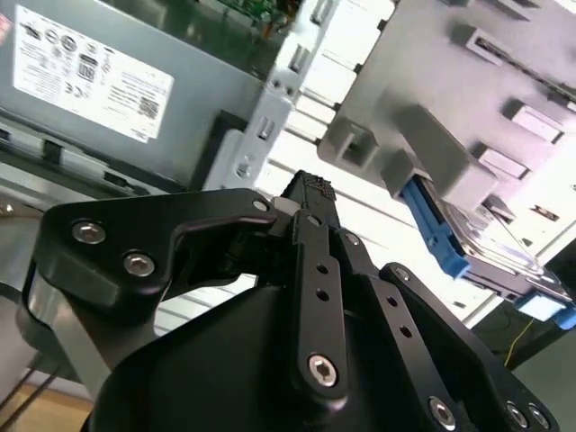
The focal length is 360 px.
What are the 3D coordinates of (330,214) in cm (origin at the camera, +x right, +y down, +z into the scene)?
(1.7, 0.0, 13.9)

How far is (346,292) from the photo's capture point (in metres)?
0.11

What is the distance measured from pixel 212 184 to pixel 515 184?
12.93 inches

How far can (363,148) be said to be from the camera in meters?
0.33

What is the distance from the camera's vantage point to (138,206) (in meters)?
0.09

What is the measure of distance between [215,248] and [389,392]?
0.193ft

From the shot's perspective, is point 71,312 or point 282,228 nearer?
point 71,312

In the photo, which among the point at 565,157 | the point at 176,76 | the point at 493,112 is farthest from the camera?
the point at 565,157

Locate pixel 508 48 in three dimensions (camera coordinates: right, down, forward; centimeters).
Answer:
(17.9, -13.4, 28.5)

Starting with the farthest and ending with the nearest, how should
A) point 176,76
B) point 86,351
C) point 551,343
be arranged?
point 551,343 → point 176,76 → point 86,351

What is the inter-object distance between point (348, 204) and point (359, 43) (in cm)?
16.7

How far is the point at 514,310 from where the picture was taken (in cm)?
159.1

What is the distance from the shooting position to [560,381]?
160.3cm

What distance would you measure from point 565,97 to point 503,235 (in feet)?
0.45

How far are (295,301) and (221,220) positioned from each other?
0.03m

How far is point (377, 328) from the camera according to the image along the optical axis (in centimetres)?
8.7

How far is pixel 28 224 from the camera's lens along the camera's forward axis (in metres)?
0.41

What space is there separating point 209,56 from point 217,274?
12.3 centimetres

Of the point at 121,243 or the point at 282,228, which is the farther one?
the point at 282,228

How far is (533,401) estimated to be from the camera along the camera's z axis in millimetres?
83

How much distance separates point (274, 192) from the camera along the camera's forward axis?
0.40 m

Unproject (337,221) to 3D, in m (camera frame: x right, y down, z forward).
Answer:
(0.019, 0.003, 0.136)

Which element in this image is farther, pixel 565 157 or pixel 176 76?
pixel 565 157
